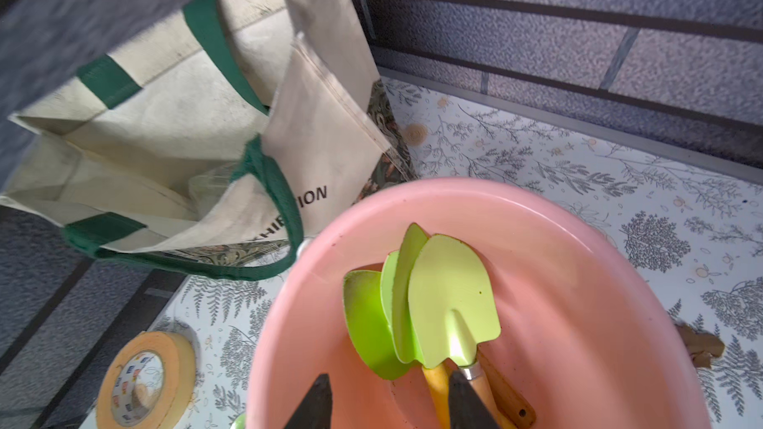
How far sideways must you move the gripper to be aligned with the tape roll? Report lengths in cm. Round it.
31 to the left
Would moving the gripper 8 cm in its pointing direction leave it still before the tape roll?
yep
